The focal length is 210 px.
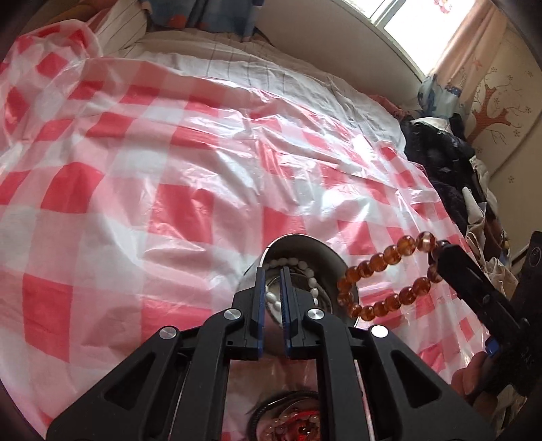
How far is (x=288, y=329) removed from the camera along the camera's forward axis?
0.073 metres

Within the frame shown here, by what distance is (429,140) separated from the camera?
0.588m

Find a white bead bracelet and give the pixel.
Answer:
(291,263)

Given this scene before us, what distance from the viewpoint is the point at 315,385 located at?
0.458ft

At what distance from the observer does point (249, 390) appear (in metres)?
0.118

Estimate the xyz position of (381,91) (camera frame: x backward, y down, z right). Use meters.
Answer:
(-0.903, -0.747, 0.646)

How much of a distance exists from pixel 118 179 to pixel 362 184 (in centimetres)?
36.9

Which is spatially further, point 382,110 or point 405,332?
point 382,110

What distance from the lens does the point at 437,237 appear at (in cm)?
40.0

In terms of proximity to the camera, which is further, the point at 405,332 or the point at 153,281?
the point at 405,332

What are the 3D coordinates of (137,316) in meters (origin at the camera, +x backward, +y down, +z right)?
(-0.100, 0.059, -0.081)

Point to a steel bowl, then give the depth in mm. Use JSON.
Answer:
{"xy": [305, 248], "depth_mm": 186}

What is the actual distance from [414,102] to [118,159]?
4.951 feet

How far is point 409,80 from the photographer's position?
33.32 inches

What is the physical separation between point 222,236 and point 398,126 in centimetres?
103.2

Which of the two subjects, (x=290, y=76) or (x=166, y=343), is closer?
(x=166, y=343)

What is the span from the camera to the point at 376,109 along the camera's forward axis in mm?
753

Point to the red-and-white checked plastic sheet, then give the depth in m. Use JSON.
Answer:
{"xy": [136, 170], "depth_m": 0.166}

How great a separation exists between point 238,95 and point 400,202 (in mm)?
381

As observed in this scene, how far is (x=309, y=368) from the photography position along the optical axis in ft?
0.489
